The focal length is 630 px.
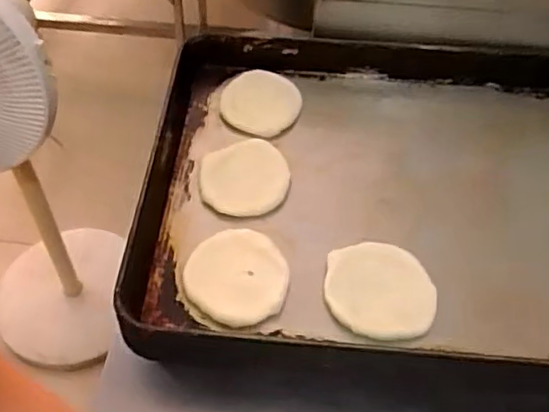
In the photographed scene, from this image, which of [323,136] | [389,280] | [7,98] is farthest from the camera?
[7,98]

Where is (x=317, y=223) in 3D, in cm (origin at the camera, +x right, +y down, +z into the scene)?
(4.4, 1.7, 64.6)

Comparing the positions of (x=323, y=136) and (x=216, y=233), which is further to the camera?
(x=323, y=136)

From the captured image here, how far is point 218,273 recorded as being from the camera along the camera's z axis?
1.996 ft

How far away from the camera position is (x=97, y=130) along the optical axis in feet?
6.854

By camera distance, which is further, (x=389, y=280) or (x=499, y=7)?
(x=499, y=7)

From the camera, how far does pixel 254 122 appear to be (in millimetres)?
728

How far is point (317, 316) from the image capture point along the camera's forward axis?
595mm

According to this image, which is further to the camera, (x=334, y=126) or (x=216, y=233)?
(x=334, y=126)

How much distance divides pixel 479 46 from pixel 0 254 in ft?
3.963

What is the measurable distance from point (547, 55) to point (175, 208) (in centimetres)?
49.0

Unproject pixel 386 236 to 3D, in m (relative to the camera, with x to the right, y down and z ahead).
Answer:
(0.112, 0.030, 0.642)

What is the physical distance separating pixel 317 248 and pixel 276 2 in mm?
383

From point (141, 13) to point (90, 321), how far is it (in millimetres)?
897

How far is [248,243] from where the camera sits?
0.622 m

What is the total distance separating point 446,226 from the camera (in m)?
0.658

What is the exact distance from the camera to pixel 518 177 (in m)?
0.707

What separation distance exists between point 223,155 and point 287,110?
0.330 ft

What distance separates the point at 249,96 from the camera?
754 millimetres

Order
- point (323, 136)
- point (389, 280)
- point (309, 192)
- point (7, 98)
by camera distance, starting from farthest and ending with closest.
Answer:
1. point (7, 98)
2. point (323, 136)
3. point (309, 192)
4. point (389, 280)

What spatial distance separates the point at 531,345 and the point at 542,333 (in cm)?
1.9

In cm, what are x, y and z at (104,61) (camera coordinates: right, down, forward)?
(-54.1, -46.0, 196.2)

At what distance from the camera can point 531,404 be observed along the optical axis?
612mm
